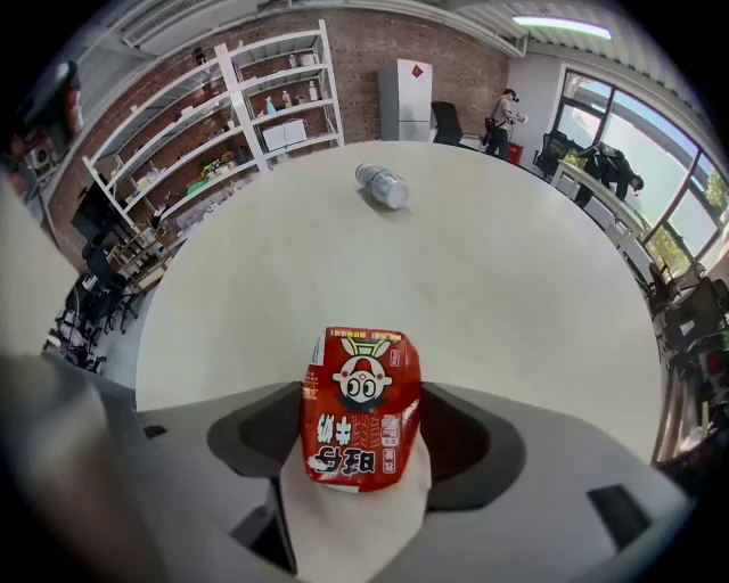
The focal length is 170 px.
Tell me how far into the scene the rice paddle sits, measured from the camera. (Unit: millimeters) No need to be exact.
not in frame
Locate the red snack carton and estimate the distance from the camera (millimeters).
(361, 404), 82mm
